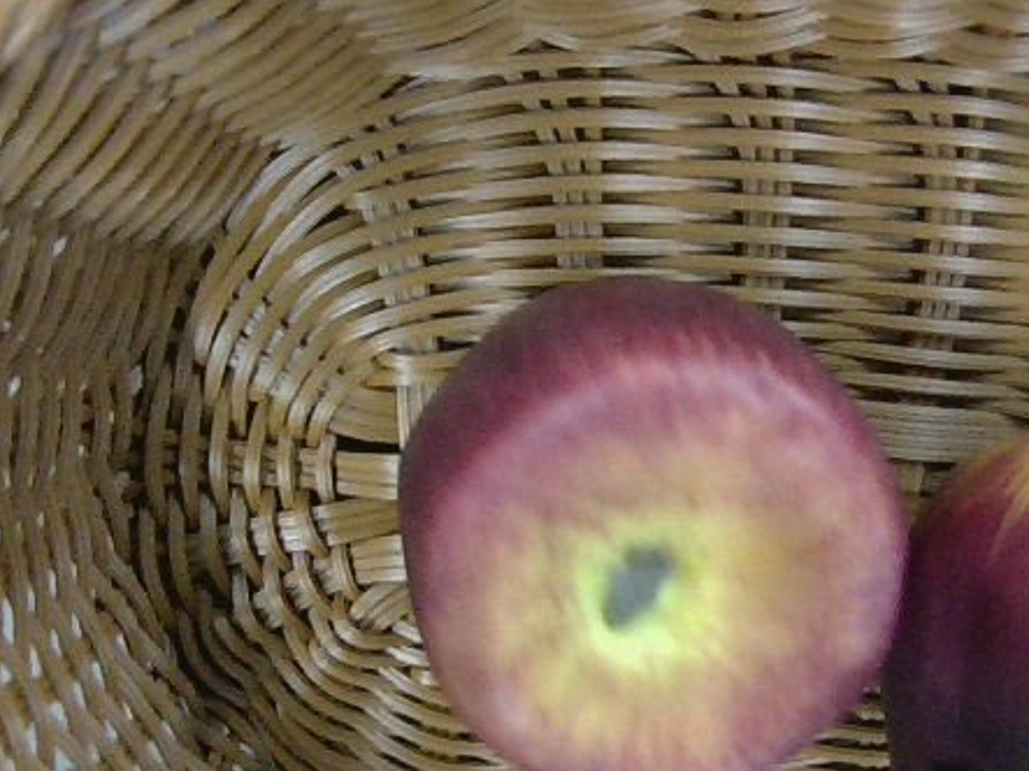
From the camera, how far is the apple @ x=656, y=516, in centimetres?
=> 13.6cm
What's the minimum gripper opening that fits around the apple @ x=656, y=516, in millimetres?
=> 71mm
